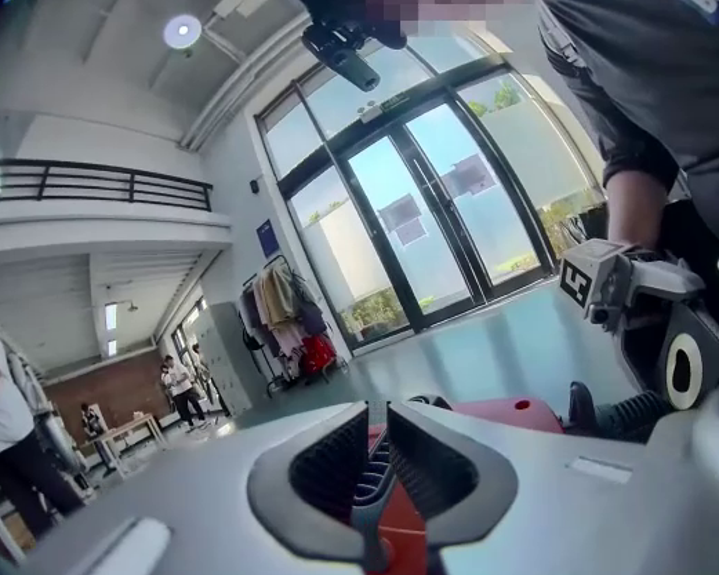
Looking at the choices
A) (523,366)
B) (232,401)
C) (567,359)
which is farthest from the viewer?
(232,401)

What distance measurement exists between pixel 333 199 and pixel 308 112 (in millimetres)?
1431

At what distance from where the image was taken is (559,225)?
1517 mm

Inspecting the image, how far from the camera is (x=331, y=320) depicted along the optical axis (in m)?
2.56

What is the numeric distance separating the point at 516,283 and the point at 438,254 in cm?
87.8

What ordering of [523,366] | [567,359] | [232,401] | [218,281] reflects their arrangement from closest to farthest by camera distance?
[567,359]
[523,366]
[232,401]
[218,281]

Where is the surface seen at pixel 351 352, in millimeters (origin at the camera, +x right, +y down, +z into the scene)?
(-112, 820, 2555)

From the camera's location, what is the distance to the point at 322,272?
2.68 metres

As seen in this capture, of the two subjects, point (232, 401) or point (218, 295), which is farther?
point (218, 295)

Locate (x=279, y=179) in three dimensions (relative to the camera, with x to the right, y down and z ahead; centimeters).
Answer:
(-115.1, -153.5, 274.2)

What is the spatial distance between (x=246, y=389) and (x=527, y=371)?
10.090 feet

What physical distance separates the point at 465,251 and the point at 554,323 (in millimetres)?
1168

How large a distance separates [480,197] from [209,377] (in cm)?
495.4

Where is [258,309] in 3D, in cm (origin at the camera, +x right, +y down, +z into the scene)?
(-110.2, 23.1, 216.9)

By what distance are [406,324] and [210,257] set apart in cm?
324.3

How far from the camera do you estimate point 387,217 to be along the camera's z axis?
88.93 inches

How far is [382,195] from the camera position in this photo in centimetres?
224.5

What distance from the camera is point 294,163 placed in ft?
8.69

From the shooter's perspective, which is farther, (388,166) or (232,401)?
(232,401)

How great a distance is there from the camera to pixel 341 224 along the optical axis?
250.6 cm

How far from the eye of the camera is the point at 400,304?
89.29 inches

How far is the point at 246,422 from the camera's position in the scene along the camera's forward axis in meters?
1.71

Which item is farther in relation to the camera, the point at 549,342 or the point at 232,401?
the point at 232,401
